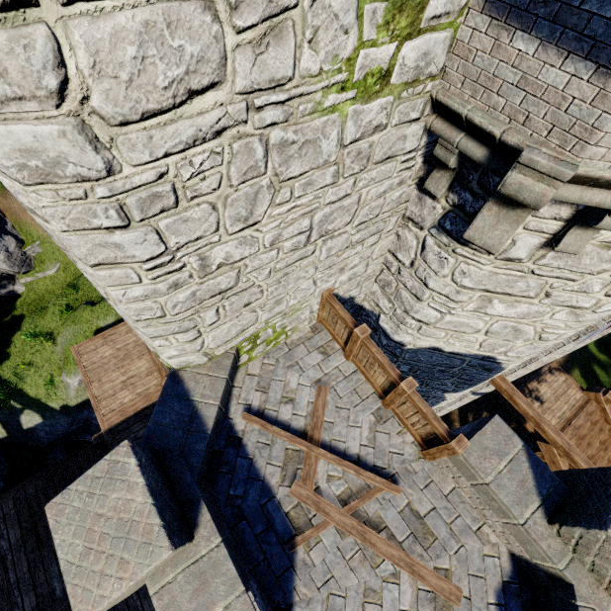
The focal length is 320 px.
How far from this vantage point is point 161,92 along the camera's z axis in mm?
2054

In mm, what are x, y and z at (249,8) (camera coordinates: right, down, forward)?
(-354, -1877, 2008)

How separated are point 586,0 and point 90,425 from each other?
17208 millimetres

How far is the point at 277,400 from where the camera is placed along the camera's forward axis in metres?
6.13

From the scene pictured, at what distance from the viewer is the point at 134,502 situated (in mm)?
3503

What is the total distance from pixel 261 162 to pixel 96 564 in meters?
4.59

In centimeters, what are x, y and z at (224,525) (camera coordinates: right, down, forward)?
(-123, 336, 479)

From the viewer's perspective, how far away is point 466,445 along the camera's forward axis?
479 centimetres

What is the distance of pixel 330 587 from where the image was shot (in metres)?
4.75

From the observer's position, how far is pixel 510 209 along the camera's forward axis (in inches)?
149

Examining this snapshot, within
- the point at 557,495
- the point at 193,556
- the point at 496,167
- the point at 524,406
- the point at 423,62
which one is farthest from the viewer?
the point at 524,406

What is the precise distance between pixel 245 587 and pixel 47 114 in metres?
5.15

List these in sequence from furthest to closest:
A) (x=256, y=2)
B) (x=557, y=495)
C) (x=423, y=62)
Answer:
(x=557, y=495) > (x=423, y=62) > (x=256, y=2)

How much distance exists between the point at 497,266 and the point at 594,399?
1074 cm

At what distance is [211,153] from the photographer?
258 cm

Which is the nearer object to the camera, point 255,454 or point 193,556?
point 193,556

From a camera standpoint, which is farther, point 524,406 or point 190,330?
point 524,406

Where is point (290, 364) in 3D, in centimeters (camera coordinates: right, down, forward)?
(-32, 123, 656)

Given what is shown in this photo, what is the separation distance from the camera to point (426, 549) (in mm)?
5112

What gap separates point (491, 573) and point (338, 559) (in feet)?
7.96

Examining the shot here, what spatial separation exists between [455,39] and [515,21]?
22.8 inches

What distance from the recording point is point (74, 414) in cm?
1211
